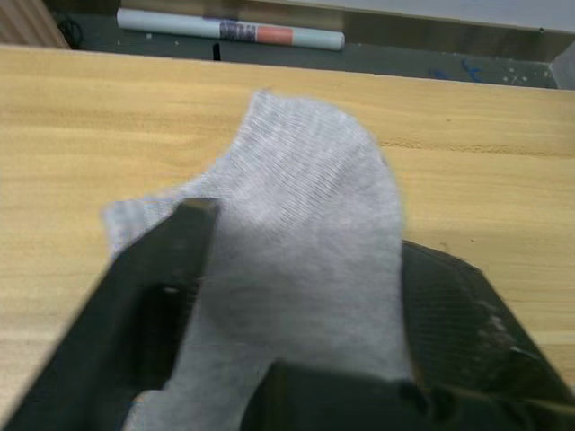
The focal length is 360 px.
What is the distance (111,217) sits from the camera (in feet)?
0.365

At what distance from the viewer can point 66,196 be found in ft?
0.390

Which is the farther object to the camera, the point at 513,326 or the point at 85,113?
the point at 85,113

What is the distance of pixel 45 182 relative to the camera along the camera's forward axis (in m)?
0.122

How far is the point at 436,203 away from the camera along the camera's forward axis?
116 millimetres

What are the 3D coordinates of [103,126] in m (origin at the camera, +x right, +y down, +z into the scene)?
(-0.068, -0.033, 0.128)

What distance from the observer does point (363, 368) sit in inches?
3.36

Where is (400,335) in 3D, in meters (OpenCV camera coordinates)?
(0.028, 0.030, 0.088)

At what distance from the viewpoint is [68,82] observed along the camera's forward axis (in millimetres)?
135

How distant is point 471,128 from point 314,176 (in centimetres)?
6.9

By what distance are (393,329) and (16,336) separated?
10.8cm

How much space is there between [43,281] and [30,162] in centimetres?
4.7

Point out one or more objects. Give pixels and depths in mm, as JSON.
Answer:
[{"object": "sock", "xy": [305, 206], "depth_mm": 102}]

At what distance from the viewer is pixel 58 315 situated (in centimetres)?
10.3

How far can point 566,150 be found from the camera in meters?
0.127

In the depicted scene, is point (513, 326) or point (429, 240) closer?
point (513, 326)

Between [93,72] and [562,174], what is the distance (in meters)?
0.181
